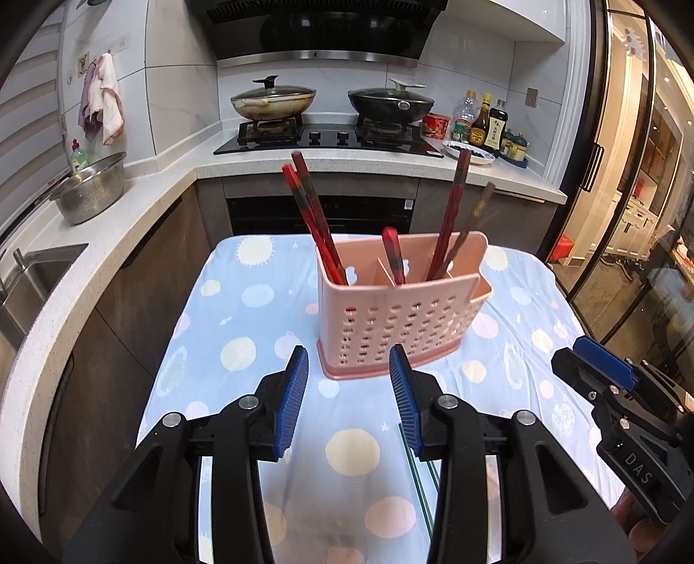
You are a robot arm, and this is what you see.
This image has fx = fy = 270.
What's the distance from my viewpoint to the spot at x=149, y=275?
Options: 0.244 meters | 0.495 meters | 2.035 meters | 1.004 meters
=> 0.495 meters
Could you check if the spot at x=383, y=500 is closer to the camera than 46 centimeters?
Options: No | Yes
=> Yes
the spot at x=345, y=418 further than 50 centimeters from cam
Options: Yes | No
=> No
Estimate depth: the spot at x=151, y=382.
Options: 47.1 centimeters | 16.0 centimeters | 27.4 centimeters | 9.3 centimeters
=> 47.1 centimeters
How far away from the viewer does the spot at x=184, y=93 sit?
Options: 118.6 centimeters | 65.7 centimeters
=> 65.7 centimeters
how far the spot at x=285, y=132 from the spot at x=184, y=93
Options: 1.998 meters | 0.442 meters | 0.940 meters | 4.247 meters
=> 0.442 meters
